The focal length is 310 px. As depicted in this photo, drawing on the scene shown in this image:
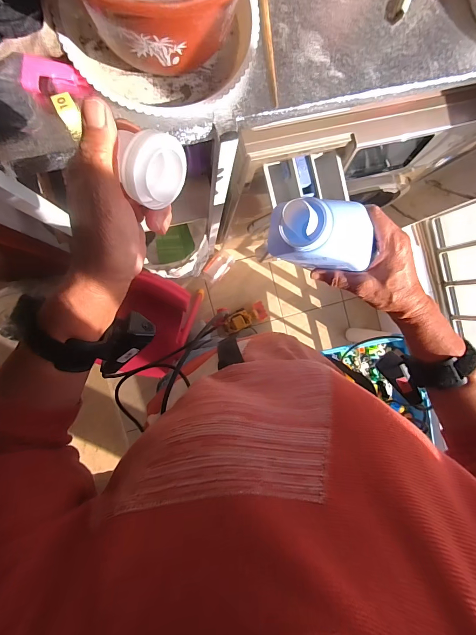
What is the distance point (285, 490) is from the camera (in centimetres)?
20.2

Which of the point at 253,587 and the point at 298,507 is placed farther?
the point at 298,507

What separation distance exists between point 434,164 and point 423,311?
640 mm

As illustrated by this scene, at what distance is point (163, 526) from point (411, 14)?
0.670 metres

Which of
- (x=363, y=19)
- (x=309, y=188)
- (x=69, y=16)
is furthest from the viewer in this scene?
(x=309, y=188)

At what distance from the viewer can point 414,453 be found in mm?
231

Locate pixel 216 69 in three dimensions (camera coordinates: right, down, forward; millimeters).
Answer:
(-27, -322, 399)

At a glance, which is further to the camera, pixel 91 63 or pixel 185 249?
pixel 185 249

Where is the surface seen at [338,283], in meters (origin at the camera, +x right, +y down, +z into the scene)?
(0.118, -0.040, 0.362)

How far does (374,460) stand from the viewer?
0.221m

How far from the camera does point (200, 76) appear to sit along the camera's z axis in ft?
1.302

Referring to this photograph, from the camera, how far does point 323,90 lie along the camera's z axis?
42.0 cm

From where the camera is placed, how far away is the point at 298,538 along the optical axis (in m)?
0.174

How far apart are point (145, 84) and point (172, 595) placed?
19.77 inches

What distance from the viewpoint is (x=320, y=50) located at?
1.373 ft

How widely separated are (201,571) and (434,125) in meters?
0.780

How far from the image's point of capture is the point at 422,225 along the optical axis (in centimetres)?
115.7

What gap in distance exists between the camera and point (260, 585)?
157 millimetres

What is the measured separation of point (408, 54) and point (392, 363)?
0.437 m

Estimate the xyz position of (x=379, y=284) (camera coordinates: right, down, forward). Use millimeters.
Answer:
(158, -37, 345)

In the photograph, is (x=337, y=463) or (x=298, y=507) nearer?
(x=298, y=507)

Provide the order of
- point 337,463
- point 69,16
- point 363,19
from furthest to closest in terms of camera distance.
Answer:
point 363,19 > point 69,16 > point 337,463

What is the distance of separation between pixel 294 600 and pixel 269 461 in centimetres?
7.9
